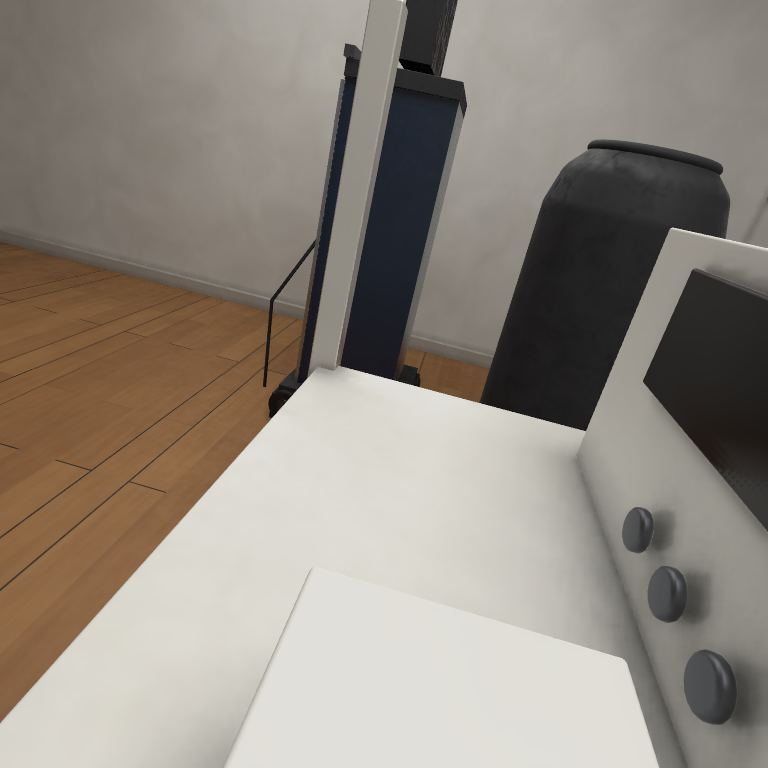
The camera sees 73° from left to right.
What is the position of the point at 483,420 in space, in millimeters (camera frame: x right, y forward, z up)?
(97, 506, -36)

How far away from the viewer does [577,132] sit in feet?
10.43

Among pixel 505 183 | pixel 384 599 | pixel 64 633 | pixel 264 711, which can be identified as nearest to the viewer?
pixel 264 711

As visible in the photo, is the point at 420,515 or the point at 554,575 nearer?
the point at 554,575

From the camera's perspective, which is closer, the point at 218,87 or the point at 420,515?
the point at 420,515

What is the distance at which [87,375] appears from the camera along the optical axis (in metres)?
2.41

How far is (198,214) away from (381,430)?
12.519ft

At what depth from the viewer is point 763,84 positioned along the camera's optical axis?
2.94 metres

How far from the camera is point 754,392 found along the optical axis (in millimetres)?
230

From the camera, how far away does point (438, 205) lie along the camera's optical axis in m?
2.25

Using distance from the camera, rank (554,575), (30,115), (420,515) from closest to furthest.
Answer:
1. (554,575)
2. (420,515)
3. (30,115)

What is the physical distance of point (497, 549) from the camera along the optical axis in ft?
1.08

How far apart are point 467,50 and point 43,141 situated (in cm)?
307.7

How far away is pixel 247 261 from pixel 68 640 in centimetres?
303.0

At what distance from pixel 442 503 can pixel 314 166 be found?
355.8 cm

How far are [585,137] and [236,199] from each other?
2.36 m

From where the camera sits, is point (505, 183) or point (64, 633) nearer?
point (64, 633)

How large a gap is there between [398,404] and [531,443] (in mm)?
130

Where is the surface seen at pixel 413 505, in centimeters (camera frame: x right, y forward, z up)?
(2.0, 35.3, -8.3)

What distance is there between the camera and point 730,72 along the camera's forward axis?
294.6 cm

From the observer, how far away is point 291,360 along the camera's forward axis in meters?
3.09

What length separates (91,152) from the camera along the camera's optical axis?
3.75m

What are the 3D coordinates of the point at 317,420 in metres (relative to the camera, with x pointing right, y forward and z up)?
(-0.056, 0.435, -0.031)
